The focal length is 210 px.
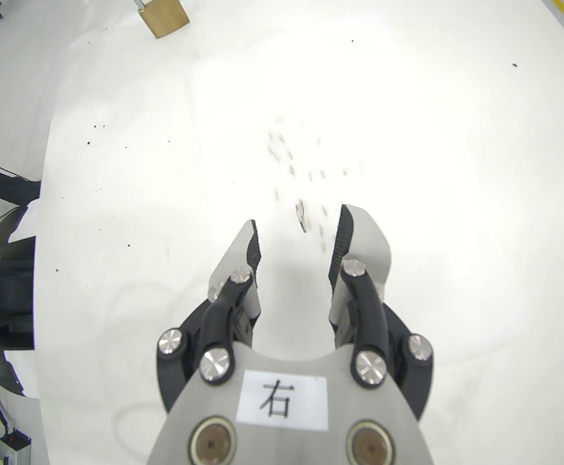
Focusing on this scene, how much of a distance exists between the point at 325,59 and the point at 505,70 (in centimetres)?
15.5

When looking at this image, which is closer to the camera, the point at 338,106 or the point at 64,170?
the point at 338,106

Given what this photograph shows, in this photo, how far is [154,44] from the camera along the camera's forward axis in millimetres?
236

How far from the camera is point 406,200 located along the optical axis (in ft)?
0.49

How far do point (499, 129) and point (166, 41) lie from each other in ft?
1.13

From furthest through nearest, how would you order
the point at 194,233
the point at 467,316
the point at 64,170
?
the point at 64,170 → the point at 194,233 → the point at 467,316

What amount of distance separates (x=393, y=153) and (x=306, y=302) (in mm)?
127

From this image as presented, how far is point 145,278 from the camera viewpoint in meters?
0.17

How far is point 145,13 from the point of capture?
0.691 ft

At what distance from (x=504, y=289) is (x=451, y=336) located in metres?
0.05

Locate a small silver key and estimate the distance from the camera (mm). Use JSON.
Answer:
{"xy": [302, 214], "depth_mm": 158}

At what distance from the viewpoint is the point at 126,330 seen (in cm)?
16.2

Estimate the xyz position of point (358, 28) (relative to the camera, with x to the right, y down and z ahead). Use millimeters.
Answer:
(72, -180, 191)

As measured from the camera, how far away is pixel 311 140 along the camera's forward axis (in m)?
0.17

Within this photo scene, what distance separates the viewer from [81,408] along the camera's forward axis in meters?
0.15

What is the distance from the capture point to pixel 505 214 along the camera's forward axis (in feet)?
0.45

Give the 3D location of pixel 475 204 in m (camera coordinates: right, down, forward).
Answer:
(0.134, -0.010, 0.142)

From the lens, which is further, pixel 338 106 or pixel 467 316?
pixel 338 106
